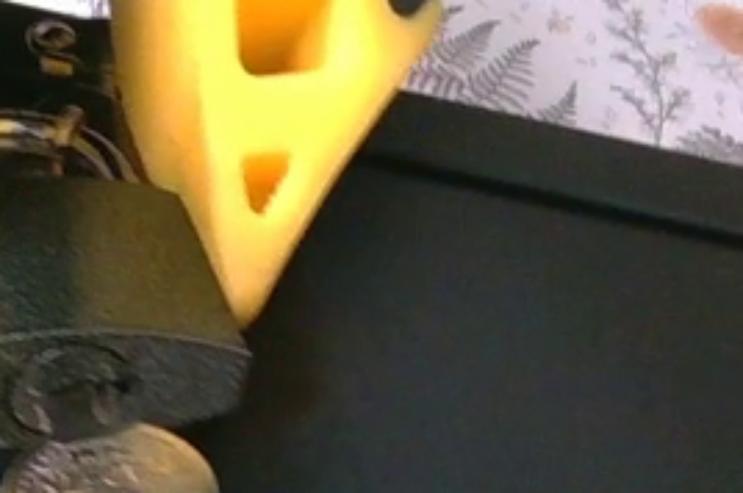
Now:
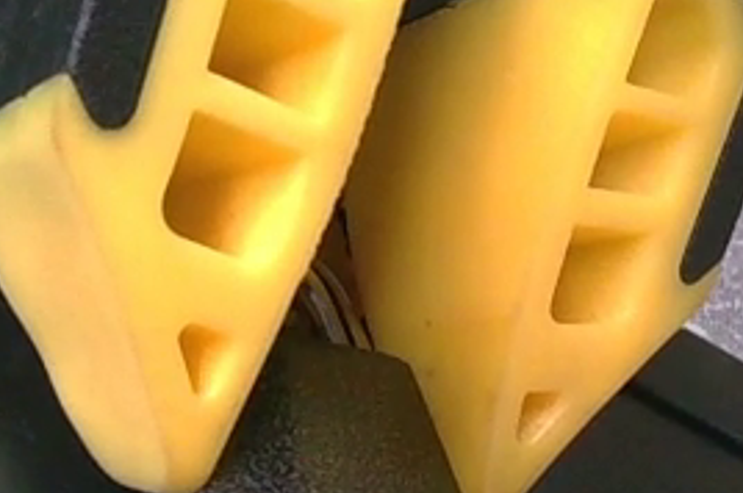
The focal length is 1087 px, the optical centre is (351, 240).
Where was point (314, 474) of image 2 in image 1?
[16, 277]
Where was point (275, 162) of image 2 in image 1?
out of view
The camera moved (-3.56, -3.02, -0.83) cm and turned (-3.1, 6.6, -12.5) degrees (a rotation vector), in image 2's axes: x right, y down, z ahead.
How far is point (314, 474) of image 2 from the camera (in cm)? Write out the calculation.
Match in image 1: (16, 277)
Lens distortion: small
Corrected for the turn = (16, 277) rotated by (3.1, -6.6, 12.5) degrees = (-120, 128)
Disparity in x = -120 - 314 = -434 px
Pixels from centre = -120 - 351 = -471 px
Depth = (focal length * move right - pixels from centre * move ahead) / disparity = (1087 * (-3.56) - (-471) * (-0.83)) / (-434) = (-3869.72 - 390.93) / (-434) = -4260.65 / (-434) = 9.8 cm
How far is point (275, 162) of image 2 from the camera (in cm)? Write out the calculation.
Match in image 1: out of view, so can't triangulate
Depth ≈ 9.1 cm
